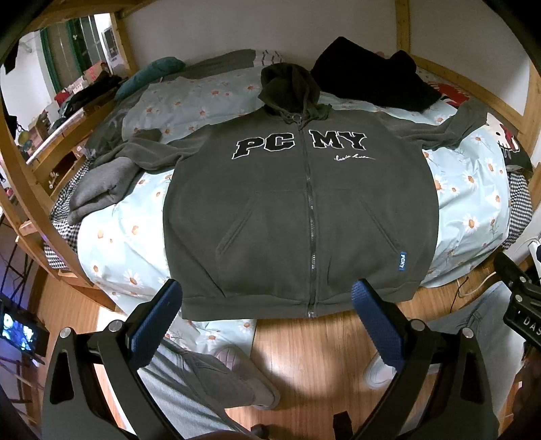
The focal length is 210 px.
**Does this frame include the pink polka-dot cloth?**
Nope.

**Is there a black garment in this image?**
Yep.

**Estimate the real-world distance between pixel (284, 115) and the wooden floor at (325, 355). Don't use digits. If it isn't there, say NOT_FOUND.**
Nine hundred millimetres.

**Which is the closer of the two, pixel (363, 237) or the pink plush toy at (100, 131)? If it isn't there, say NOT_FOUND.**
NOT_FOUND

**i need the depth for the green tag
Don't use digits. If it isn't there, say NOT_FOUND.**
NOT_FOUND

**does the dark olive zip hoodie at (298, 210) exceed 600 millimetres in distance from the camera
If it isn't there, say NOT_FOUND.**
Nope.

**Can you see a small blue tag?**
Yep.

